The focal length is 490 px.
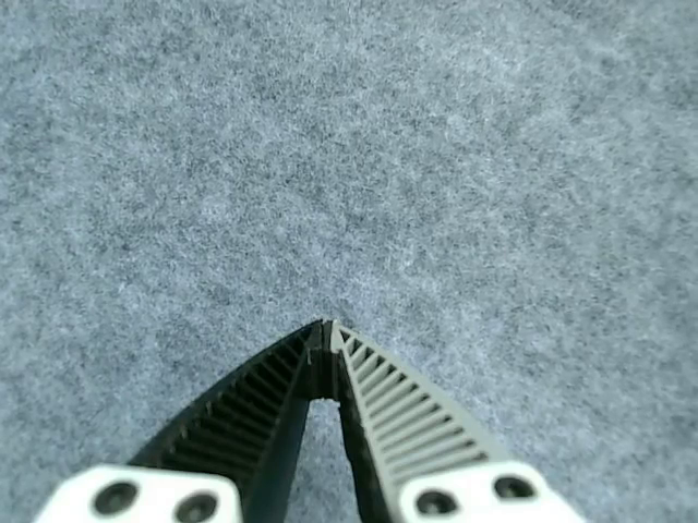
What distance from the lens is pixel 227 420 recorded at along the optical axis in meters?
0.091

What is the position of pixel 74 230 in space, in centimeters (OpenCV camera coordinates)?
(-7.3, -0.7, 13.7)

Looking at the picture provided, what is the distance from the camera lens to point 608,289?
13.2cm

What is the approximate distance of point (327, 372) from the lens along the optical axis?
11.6cm

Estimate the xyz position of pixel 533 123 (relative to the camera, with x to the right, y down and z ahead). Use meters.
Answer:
(0.054, -0.037, 0.138)

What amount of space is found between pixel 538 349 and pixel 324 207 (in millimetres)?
68

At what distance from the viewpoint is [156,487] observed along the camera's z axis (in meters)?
0.071

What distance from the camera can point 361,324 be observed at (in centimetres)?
13.1

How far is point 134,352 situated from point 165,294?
0.055 feet

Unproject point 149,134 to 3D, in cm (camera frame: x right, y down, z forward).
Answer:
(-5.4, -3.4, 14.0)

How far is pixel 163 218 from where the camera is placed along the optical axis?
0.448 feet

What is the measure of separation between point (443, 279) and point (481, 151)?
0.037m

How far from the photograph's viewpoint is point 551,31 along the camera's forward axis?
0.141m

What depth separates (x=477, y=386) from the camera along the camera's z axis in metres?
0.129

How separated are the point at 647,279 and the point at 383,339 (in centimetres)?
7.2

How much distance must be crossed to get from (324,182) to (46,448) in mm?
101

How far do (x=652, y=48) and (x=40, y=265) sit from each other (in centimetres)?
18.1

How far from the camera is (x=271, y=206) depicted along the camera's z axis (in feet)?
0.446
